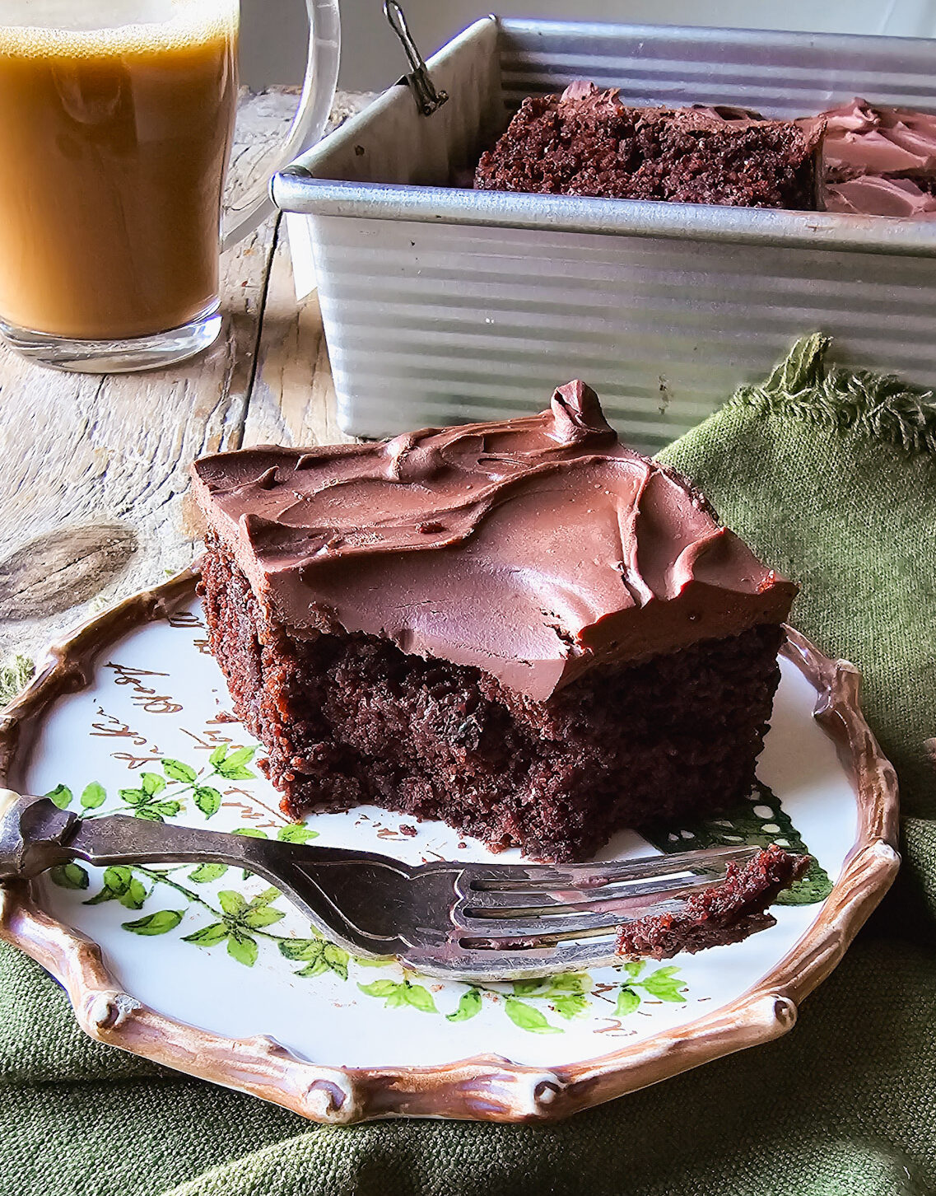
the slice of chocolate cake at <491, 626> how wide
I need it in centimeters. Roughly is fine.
7 cm, roughly.
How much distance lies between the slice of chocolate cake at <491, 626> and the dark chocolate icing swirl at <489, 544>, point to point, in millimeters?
About 15 mm.
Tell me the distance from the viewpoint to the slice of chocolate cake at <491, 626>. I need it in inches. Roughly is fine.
Around 12 in.
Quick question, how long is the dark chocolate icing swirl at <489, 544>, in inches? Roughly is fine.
I'd guess 4 in.
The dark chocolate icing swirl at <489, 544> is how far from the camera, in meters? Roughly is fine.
I'd estimate 0.31 m.
